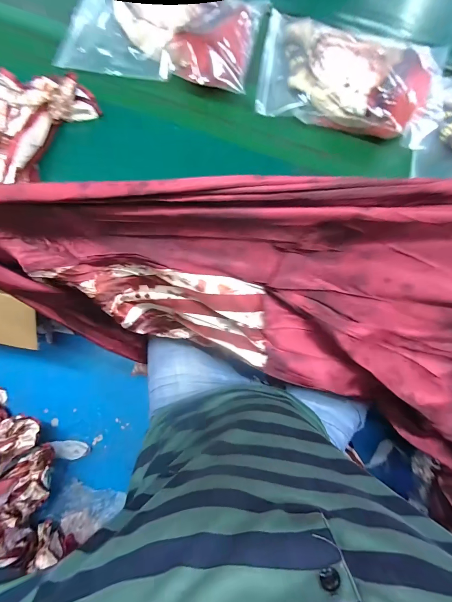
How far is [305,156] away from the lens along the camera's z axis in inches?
22.20

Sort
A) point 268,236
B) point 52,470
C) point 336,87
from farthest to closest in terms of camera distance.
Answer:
point 52,470, point 336,87, point 268,236

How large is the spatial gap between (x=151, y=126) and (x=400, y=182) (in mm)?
526

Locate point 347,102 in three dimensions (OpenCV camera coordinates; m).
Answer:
(0.232, -0.380, 0.516)

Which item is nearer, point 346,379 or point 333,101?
point 346,379

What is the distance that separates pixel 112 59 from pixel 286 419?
29.54 inches

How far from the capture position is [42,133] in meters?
0.481

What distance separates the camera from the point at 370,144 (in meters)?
0.553

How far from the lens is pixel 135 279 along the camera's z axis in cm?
39.0

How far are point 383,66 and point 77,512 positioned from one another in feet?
5.142

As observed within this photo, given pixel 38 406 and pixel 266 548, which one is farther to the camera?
pixel 38 406

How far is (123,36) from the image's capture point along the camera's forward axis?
22.05 inches

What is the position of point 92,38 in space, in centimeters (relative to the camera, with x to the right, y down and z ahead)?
(-27.6, -54.4, 55.7)

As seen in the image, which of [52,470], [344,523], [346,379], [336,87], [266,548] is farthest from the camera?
[52,470]

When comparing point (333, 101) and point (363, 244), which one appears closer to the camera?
point (363, 244)

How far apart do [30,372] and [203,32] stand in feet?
4.110

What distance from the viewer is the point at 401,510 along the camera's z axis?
26.6 centimetres

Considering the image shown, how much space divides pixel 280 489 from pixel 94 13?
2.959 ft

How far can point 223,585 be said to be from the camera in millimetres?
164

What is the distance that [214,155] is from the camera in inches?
23.08

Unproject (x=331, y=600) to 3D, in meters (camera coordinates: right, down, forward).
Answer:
(0.058, 0.165, 0.153)

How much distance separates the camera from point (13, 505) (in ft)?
2.768

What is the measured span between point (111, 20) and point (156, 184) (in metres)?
0.611
